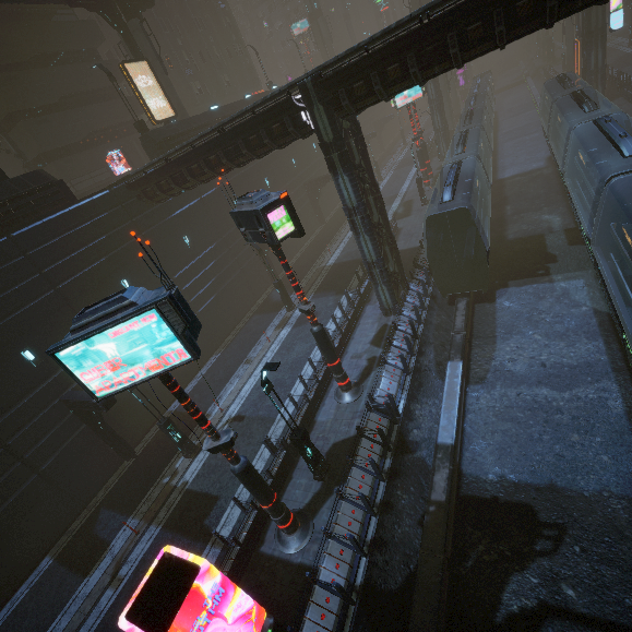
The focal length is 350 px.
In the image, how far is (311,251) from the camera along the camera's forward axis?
3418 cm

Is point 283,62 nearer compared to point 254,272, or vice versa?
point 254,272

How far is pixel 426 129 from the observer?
2440 inches

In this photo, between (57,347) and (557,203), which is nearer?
(57,347)

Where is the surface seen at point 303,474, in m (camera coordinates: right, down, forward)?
(-0.48, 6.19, 13.51)

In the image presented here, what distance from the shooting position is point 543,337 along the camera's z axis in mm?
15803

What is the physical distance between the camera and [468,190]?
20.2 metres

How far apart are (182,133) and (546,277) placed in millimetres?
25411

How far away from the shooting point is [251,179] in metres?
30.8

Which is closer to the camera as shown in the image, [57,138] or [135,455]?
[135,455]

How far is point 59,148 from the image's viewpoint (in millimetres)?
28693

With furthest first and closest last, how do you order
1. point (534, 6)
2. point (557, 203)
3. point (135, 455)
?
point (557, 203), point (135, 455), point (534, 6)

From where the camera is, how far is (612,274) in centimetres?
1368

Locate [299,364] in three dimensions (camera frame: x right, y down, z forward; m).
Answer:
(-0.94, 2.73, 19.63)

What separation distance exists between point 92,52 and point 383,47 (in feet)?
110

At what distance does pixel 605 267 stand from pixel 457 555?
11265 millimetres

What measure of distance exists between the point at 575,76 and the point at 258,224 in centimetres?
5487

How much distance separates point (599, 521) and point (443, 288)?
11.9 metres

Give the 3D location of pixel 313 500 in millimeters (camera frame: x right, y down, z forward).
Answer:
(-88, 6640, 12427)

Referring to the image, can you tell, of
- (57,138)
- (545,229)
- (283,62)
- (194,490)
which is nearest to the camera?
(194,490)

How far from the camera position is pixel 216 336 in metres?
25.4

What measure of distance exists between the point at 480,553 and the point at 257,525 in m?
7.13

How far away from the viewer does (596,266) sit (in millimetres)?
14458
